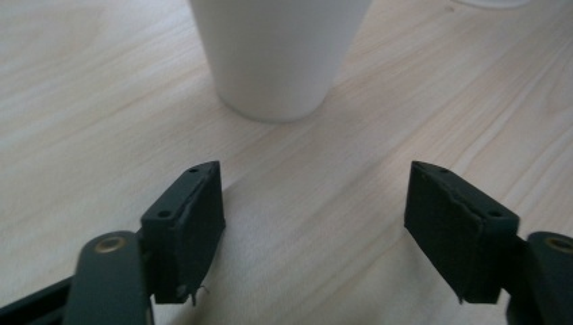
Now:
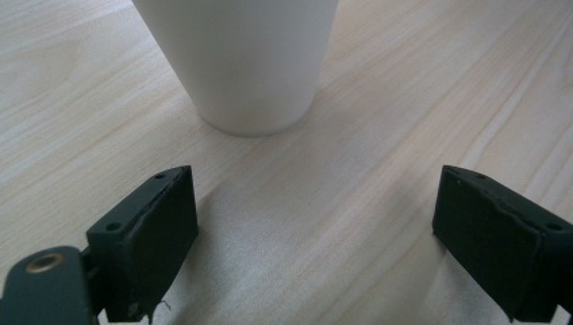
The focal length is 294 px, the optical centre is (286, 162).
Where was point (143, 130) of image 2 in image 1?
[164, 104]
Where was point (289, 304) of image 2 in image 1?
[292, 274]
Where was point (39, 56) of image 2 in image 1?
[63, 18]
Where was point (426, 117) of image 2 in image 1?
[425, 124]
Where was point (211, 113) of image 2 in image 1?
[233, 95]
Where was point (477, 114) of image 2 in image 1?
[470, 127]
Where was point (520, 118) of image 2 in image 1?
[507, 135]
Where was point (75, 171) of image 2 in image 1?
[96, 134]
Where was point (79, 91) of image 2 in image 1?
[102, 58]
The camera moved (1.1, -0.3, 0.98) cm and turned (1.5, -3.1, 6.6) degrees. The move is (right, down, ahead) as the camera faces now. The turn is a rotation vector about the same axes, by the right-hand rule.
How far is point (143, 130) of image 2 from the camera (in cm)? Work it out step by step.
In image 1: (164, 104)
Lens distortion: small
Corrected for the turn = (164, 104) rotated by (-1.5, 3.1, -6.6) degrees = (177, 126)
Shift in x = 177 - 143 = 34 px
Pixels from centre = 177 - 286 = -109 px
Depth = (focal length × move right - pixels from centre × move ahead) / shift = (294 × 1.1 - (-109) × 0.98) / 34 = (323.4 - (-106.82)) / 34 = 430.22 / 34 = 12.7 cm
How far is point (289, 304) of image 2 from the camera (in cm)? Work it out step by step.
In image 1: (292, 274)
Lens distortion: small
Corrected for the turn = (292, 274) rotated by (-1.5, 3.1, -6.6) degrees = (322, 281)
Shift in x = 322 - 289 = 33 px
Pixels from centre = 322 - 286 = 36 px
Depth = (focal length × move right - pixels from centre × move ahead) / shift = (294 × 1.1 - 36 × 0.98) / 33 = (323.4 - 35.28) / 33 = 288.12 / 33 = 8.7 cm
